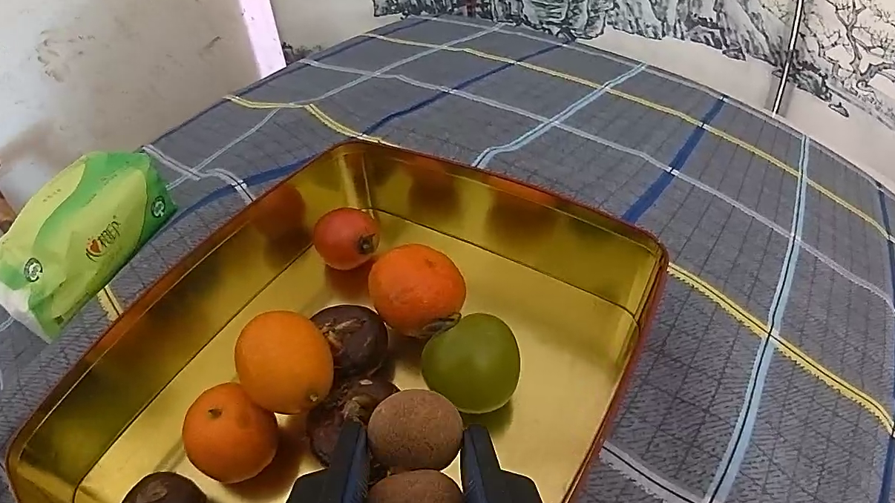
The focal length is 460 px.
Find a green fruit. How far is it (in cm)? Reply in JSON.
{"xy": [469, 362], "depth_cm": 16.2}
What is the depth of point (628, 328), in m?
0.19
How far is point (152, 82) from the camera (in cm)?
77.7
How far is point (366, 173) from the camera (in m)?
0.24
